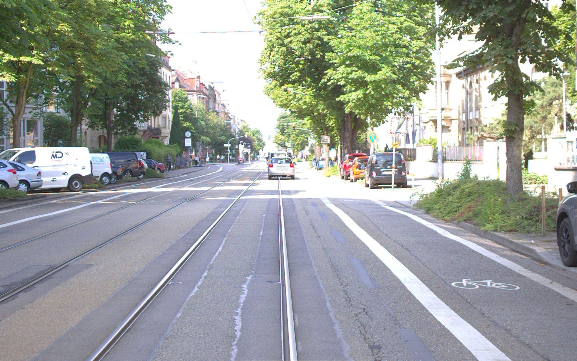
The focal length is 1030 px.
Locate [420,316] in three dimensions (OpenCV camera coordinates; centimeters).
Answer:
(135, 140, 1040)

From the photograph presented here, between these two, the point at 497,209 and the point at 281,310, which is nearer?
the point at 281,310

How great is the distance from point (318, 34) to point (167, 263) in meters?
52.3

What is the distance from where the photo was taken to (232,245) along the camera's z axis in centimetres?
1864

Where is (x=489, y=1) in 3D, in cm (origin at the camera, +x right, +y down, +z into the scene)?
(458, -392, 2323)

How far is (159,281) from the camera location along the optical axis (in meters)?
13.0

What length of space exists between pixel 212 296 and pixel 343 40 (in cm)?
5614

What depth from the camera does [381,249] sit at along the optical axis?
1762 cm

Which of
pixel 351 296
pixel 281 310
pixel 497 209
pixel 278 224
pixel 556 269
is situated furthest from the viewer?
pixel 278 224

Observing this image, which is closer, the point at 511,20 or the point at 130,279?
the point at 130,279

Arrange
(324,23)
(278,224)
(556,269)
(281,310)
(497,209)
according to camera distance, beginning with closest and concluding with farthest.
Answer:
(281,310), (556,269), (497,209), (278,224), (324,23)

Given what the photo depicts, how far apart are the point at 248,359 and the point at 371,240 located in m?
11.9

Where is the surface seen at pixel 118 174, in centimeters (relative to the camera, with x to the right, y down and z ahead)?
(-900, -10, 5519)

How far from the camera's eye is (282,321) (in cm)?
985

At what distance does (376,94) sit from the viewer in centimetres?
5538

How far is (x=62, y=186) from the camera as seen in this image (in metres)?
44.5

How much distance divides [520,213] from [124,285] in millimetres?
11134

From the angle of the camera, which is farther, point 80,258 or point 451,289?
point 80,258

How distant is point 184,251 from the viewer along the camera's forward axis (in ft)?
56.6

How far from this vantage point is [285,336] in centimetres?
897

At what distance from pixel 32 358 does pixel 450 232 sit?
15.5 metres

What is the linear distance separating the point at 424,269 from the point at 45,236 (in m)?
9.11

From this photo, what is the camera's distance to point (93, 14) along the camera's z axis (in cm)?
4648
